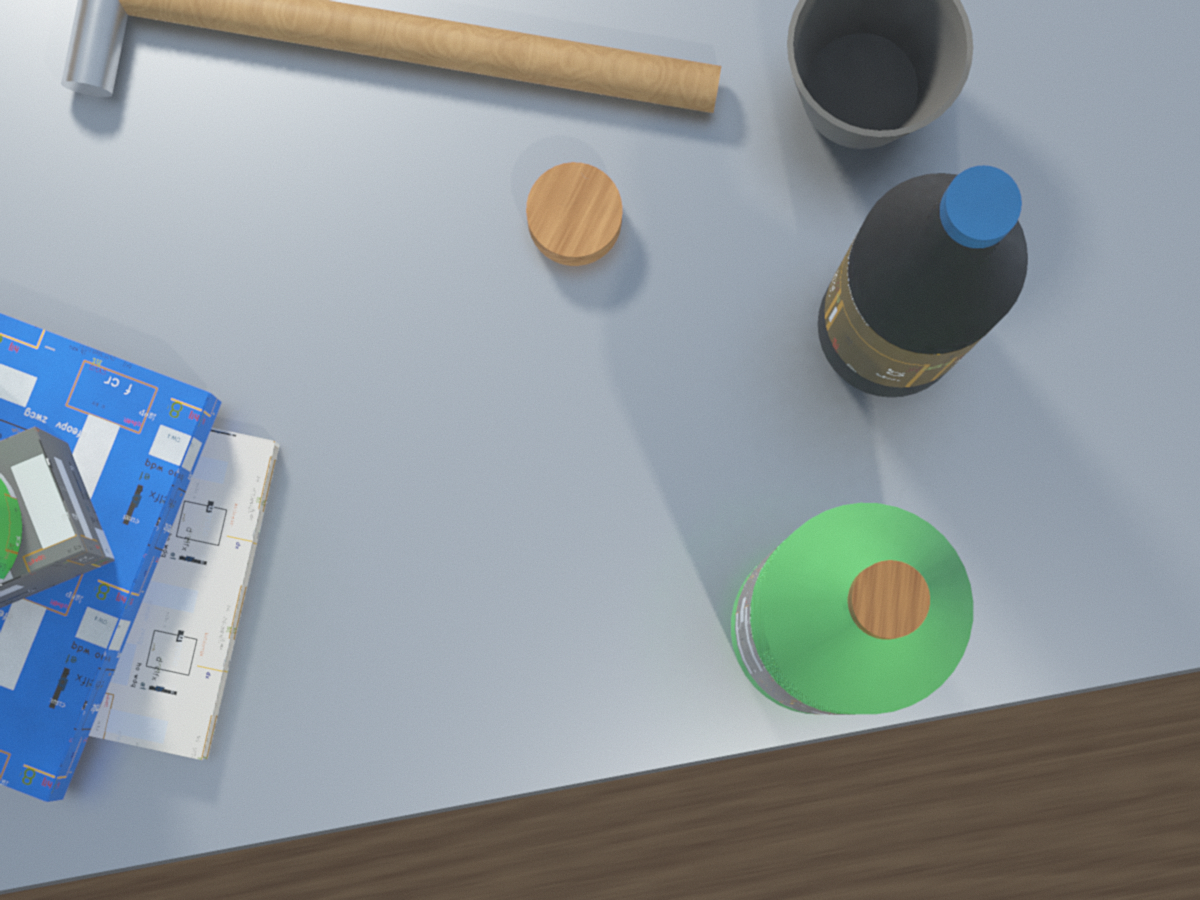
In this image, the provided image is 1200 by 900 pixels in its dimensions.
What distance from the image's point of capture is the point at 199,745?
1.21m

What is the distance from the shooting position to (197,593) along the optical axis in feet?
3.99

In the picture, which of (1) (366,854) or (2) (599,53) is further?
(1) (366,854)

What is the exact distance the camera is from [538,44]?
4.074 ft

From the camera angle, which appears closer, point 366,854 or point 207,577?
point 207,577

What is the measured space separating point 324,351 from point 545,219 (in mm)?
134

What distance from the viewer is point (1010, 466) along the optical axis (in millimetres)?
1243

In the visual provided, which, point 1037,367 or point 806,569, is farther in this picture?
point 1037,367

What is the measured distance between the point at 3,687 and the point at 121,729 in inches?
2.58

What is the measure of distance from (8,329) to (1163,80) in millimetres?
607

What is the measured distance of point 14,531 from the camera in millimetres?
1094

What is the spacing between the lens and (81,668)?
1178 mm

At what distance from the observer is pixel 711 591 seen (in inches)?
48.66

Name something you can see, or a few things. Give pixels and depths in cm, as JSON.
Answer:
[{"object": "cup", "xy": [878, 65], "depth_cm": 126.2}]

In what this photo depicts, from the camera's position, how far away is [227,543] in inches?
48.04

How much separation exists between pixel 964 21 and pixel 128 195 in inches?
17.22

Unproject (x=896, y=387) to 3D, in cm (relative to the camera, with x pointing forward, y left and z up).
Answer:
(120.9, -14.8, 3.1)

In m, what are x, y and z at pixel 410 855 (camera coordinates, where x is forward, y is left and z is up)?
(1.888, 0.148, -0.317)
